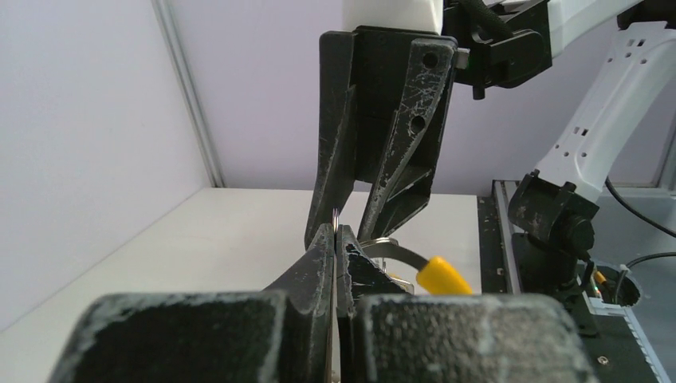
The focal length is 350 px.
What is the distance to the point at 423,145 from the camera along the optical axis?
20.7 centimetres

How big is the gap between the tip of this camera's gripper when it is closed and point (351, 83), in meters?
0.092

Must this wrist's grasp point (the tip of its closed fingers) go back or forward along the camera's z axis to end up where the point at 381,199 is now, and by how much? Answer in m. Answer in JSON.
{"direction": "forward", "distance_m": 0.028}

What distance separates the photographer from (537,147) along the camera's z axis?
696 millimetres

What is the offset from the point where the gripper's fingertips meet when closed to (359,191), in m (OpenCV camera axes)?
(0.043, -0.022, 0.630)

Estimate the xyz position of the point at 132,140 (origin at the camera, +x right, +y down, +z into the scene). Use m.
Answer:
(-0.447, -0.116, 0.733)

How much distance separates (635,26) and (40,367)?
0.832 meters

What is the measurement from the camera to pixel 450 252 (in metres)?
0.562

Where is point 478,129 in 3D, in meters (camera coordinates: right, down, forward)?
(0.287, -0.134, 0.714)

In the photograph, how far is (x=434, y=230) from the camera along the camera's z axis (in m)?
0.623

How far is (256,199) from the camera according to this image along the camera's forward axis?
2.723 feet

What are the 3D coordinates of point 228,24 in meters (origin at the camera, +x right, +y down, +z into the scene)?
(-0.253, -0.382, 0.769)

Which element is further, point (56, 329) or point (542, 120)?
point (542, 120)

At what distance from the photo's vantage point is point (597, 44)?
1.938ft

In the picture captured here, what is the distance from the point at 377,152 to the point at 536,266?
1.118 feet

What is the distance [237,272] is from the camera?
1.921 feet

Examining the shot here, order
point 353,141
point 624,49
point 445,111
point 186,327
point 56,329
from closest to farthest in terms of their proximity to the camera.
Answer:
point 186,327 < point 445,111 < point 353,141 < point 624,49 < point 56,329

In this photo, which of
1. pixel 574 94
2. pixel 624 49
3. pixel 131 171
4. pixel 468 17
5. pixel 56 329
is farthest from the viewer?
pixel 131 171

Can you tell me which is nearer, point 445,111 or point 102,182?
point 445,111

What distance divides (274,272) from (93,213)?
387mm

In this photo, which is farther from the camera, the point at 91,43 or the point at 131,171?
the point at 131,171

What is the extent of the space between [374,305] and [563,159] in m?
0.452

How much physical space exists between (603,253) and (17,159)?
0.919 metres

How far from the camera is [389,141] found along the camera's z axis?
183 mm

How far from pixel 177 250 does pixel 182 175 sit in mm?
264

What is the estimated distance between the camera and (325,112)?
7.73 inches

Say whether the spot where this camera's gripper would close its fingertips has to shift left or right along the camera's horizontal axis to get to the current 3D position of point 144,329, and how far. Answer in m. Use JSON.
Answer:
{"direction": "left", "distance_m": 0.016}
